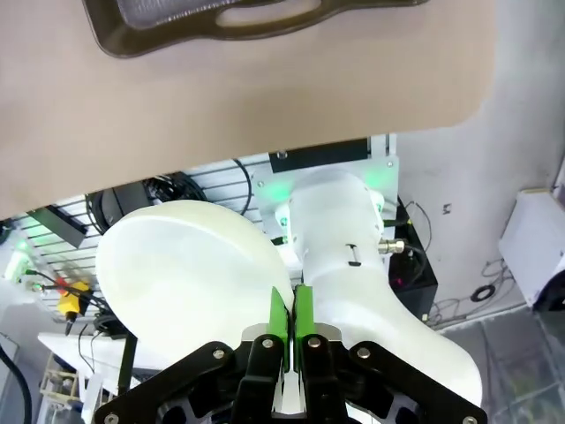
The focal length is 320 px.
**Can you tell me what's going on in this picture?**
A black gripper is at a white dish near a tan tabletop, with a white robot arm, cables and workshop equipment in the background.

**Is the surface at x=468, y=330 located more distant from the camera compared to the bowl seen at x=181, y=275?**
Yes

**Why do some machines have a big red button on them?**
It is usually an emergency stop, so someone can halt the machine quickly if something goes wrong.

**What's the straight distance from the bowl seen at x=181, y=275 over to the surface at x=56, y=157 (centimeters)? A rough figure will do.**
28 centimeters or so.

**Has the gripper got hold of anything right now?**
Yes, it seems to be pinching the edge of a smooth white, rounded dish.

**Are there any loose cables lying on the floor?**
Yes, there are.

